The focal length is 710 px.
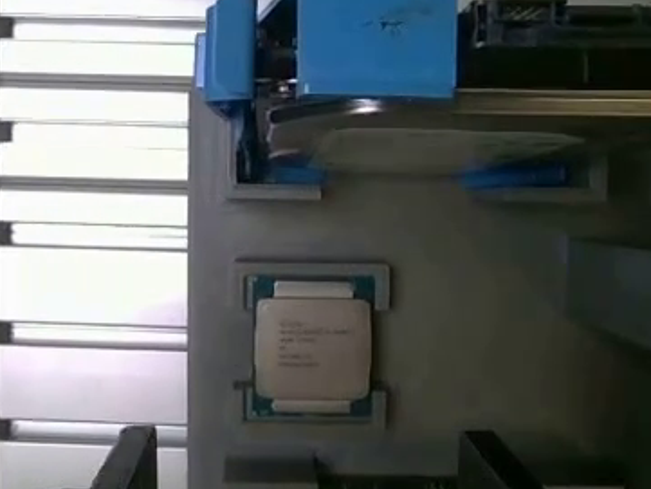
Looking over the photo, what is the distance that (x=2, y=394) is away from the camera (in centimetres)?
27.1

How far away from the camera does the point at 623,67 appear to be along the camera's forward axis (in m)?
0.125

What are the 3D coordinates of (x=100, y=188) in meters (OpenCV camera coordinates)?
(-0.088, -0.022, 0.271)

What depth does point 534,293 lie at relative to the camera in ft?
0.920

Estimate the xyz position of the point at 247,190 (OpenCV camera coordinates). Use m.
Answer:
(-0.026, -0.018, 0.232)

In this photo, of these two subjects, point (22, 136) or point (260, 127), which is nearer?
point (260, 127)

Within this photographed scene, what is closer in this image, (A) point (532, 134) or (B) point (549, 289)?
(A) point (532, 134)

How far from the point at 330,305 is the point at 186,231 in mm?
62

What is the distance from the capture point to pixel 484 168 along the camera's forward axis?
26.2 cm

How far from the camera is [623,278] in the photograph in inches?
9.36

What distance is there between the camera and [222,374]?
271 millimetres

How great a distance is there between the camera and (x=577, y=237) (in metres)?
0.278

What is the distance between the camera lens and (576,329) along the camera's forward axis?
0.926 feet

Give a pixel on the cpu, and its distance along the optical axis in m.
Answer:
[311, 347], 0.261 m

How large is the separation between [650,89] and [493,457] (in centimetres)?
7.2

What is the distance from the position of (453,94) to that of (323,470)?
0.652 feet

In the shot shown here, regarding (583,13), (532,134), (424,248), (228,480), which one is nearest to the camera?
(583,13)

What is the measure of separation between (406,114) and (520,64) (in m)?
0.021
